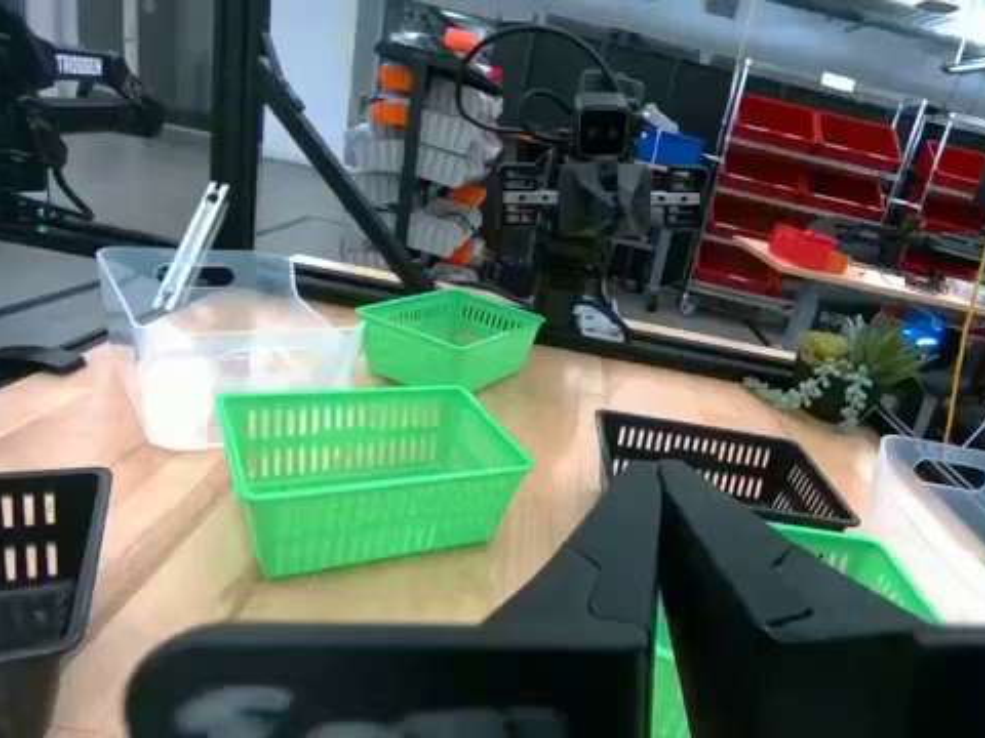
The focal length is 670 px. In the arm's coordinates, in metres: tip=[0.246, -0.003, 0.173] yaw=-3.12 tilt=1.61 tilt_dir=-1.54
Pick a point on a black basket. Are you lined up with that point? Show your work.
Black basket: pixel (756, 468)
Spot straight below the gripper: below the image
Offset right in the image ~ 0.141 m
Offset up in the image ~ 0.344 m
Image right, in the arm's axes = (cos(yaw), sin(yaw)) = (cos(-3.12), sin(-3.12)) = (-1.000, -0.022)
Image up, in the arm's axes = (-sin(yaw), cos(yaw)) = (0.022, -1.000)
Move = offset right * image right + offset up * image up = 0.141 * (-1.000, -0.022) + 0.344 * (0.022, -1.000) = (-0.133, -0.347) m
Target = tip + move = (0.246, -0.003) + (-0.133, -0.347) = (0.113, -0.350) m
Distance to move = sqrt((-0.133)**2 + (-0.347)**2) = 0.372 m
Lined up (within 0.02 m)? 0.372 >= 0.02, so no
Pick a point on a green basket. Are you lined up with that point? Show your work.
Green basket: pixel (401, 449)
Spot straight below the gripper: below the image
Offset right in the image ~ -0.106 m
Offset up in the image ~ 0.297 m
Image right, in the arm's axes = (cos(yaw), sin(yaw)) = (cos(-3.12), sin(-3.12)) = (-1.000, -0.022)
Image up, in the arm's axes = (-sin(yaw), cos(yaw)) = (0.022, -1.000)
Move = offset right * image right + offset up * image up = -0.106 * (-1.000, -0.022) + 0.297 * (0.022, -1.000) = (0.113, -0.295) m
Target = tip + move = (0.246, -0.003) + (0.113, -0.295) = (0.359, -0.298) m
Distance to move = sqrt(0.113**2 + (-0.295)**2) = 0.316 m
Lined up (within 0.02 m)? 0.316 >= 0.02, so no
